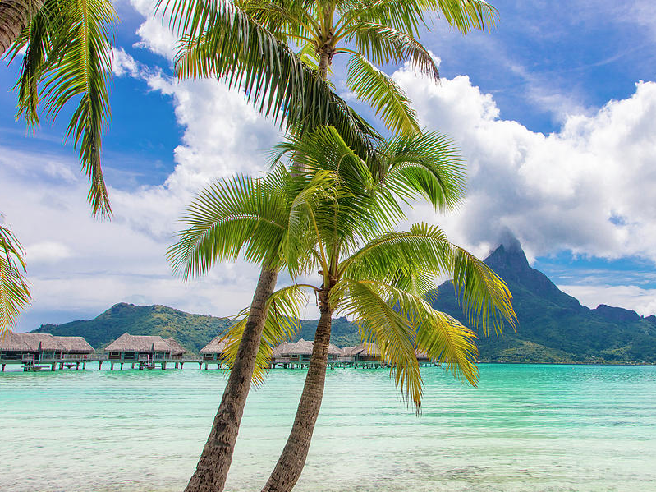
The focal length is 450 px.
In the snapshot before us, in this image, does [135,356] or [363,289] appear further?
[135,356]

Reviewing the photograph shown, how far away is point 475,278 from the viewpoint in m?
4.53

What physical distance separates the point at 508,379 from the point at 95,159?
137 feet

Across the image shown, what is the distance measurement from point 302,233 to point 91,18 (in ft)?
7.97

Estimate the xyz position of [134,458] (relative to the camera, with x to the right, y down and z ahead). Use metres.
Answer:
(-4.13, 4.54, 9.72)

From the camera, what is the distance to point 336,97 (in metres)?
4.87

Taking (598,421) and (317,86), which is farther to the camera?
(598,421)

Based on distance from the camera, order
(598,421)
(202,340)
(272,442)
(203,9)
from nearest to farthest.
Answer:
(203,9) → (272,442) → (598,421) → (202,340)

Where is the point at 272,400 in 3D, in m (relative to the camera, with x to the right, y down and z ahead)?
(-2.54, 7.04, 20.65)

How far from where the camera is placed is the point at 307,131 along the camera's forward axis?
15.1 ft

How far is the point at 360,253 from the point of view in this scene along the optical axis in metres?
4.70

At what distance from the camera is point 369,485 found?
7.74 metres

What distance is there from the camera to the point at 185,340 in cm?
7414

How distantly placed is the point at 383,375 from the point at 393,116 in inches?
1439

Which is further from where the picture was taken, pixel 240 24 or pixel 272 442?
pixel 272 442

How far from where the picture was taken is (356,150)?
4.96m

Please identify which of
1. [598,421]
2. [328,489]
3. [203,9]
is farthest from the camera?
[598,421]

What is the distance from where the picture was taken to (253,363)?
4.44 m

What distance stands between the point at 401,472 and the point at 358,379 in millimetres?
27472

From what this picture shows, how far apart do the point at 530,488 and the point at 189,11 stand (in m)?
8.58

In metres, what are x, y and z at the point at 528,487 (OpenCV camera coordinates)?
(3.46, 4.16, 7.71)

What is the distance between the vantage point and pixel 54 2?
373 cm

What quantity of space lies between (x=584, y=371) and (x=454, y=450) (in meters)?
60.6
